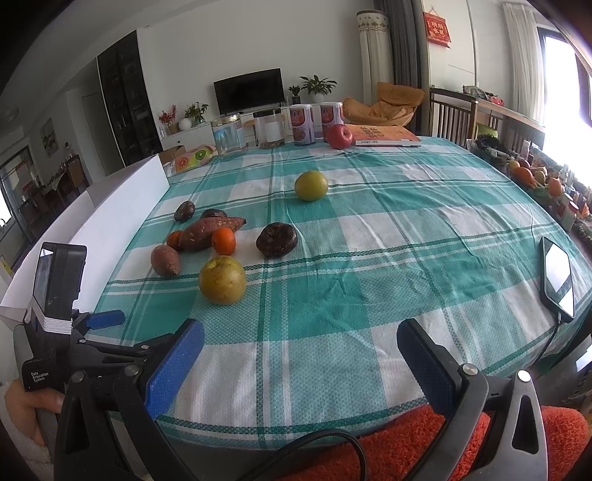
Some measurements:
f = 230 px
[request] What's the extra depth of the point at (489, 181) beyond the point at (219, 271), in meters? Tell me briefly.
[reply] Estimated 0.174 m.
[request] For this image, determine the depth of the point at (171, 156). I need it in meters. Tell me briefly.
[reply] Looks like 2.300 m.
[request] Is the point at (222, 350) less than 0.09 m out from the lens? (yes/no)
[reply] No.
